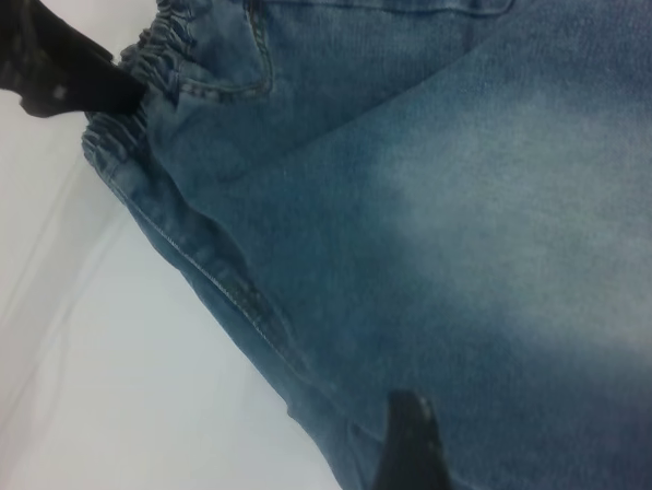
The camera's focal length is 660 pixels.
Q: Tell me if pixel 228,171 is nearer to the camera than 150mm.
A: no
Q: Tell me the depth offset from pixel 214,30 to pixel 74,244.
A: 129mm
Q: Please tell me the depth of pixel 117,177 as seen from the camera.
A: 365mm
Q: what is distance of pixel 128,238 to the camera
A: 452mm
Q: Distance of pixel 18,479 from camera < 200mm?
A: no
Q: How far back from the lens is pixel 158,417?
A: 405mm
Q: What's the length of the vector from pixel 128,238 to pixel 18,479?
A: 174mm
